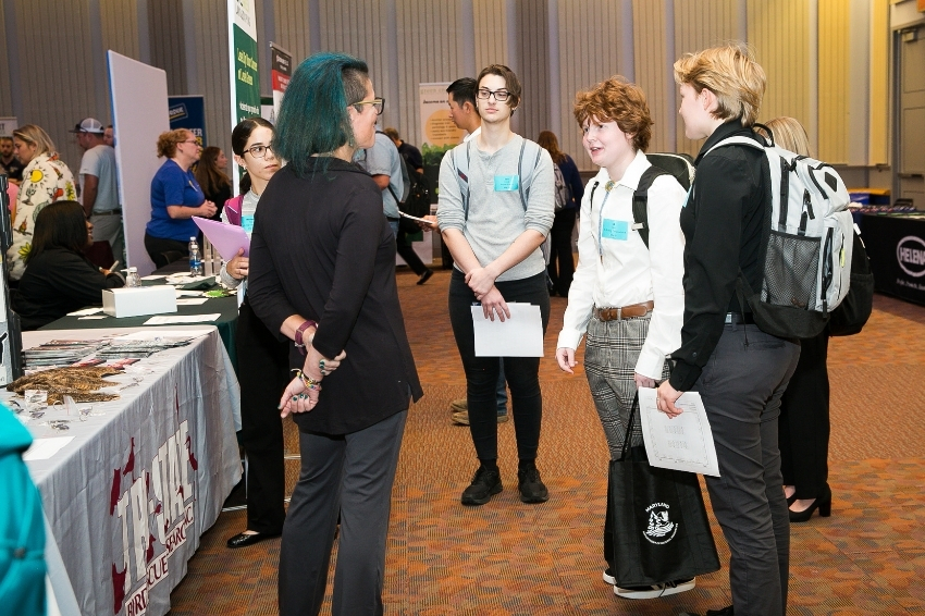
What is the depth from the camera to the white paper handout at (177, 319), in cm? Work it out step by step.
Edge pixels: (146, 320), (218, 318)
True size across the line of sight ≈ 27.9 cm
Apparent size = √((218 - 146)² + (320 - 318)²) = 72 px
Focal length ≈ 990 px
Distance from the camera = focal length · true size / apparent size = 990 · 27.9 / 72 = 383.6 cm
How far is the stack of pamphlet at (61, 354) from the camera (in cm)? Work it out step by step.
Edge pixels: (22, 354), (108, 343)
True size across the line of sight ≈ 27.1 cm
Apparent size = √((108 - 22)² + (354 - 343)²) = 87 px
Distance from the camera = focal length · true size / apparent size = 990 · 27.1 / 87 = 308.4 cm
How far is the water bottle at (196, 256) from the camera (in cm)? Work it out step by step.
Edge pixels: (193, 237), (195, 276)
True size across the line of sight ≈ 21.0 cm
Apparent size = √((195 - 193)² + (276 - 237)²) = 39 px
Distance from the camera = focal length · true size / apparent size = 990 · 21.0 / 39 = 533.1 cm
